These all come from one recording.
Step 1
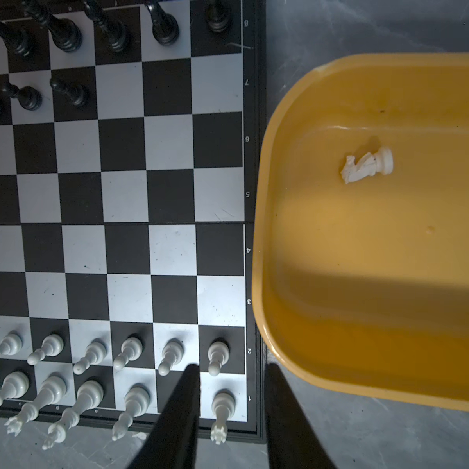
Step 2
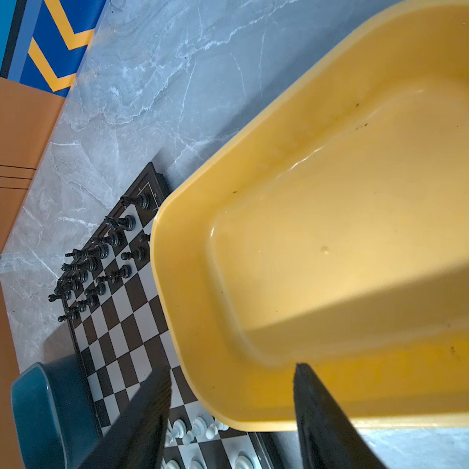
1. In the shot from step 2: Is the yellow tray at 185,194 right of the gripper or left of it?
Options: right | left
left
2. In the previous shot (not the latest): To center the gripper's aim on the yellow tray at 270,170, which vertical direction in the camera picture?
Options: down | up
up
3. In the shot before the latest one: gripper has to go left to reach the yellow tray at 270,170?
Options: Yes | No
No
